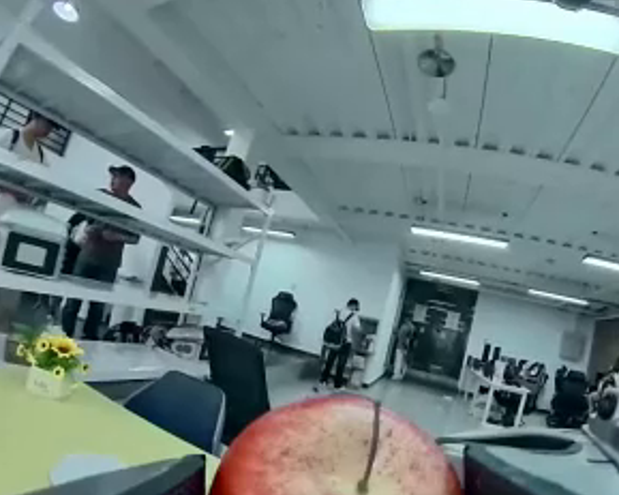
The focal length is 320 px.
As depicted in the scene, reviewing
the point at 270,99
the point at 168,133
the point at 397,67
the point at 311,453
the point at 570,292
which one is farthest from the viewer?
the point at 570,292

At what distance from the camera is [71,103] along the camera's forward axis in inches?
54.66

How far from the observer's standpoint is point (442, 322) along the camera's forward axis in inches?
204.06

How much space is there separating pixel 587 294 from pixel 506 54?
4.889 meters

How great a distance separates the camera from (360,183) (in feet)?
13.147

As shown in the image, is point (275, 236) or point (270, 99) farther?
point (275, 236)

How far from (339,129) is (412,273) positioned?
332.5 cm

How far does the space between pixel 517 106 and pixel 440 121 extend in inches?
24.17

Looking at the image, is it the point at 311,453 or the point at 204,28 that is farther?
the point at 204,28

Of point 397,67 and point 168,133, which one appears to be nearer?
point 168,133

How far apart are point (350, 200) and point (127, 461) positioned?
4.376 meters

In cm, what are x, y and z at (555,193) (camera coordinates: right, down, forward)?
(244.2, -61.6, 276.9)

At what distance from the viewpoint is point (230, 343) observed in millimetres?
1485

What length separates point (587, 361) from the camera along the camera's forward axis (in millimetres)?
4260

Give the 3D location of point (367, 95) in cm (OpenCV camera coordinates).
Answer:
(44.1, -121.2, 247.3)

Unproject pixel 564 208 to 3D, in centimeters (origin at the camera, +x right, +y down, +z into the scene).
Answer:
(274.0, -50.8, 296.3)

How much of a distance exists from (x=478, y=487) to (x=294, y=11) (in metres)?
2.366

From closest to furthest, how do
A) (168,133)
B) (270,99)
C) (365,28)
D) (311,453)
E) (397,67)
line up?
1. (311,453)
2. (168,133)
3. (365,28)
4. (397,67)
5. (270,99)

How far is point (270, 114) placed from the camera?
3.111 m

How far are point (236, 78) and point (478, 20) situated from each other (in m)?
1.980

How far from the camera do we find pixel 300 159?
12.523ft

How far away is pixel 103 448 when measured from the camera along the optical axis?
0.568 m

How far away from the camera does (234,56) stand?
93.69 inches
